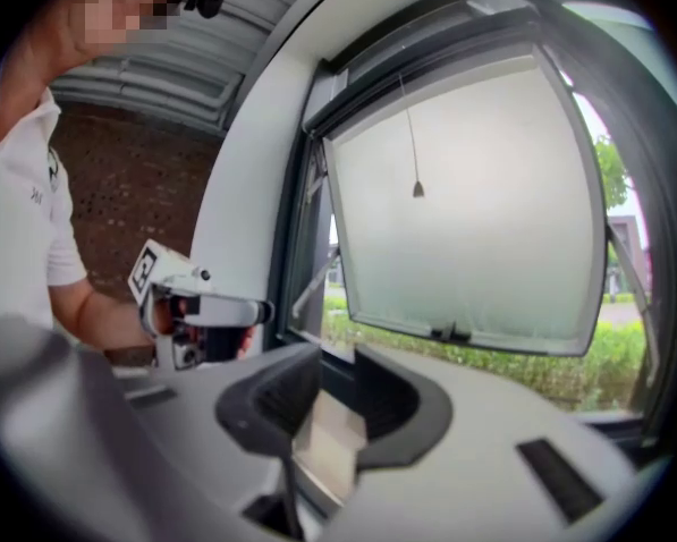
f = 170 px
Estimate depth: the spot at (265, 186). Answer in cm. Roughly 52.7 centimetres.
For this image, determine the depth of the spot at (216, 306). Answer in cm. Somewhere near 13.9 centimetres.
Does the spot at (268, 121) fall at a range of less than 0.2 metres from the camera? No
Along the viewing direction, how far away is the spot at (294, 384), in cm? It's roughly 8.0 centimetres from the lens.
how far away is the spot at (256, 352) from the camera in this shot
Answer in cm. Around 52.0 centimetres.
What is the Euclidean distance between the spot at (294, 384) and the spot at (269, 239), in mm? 542 millimetres
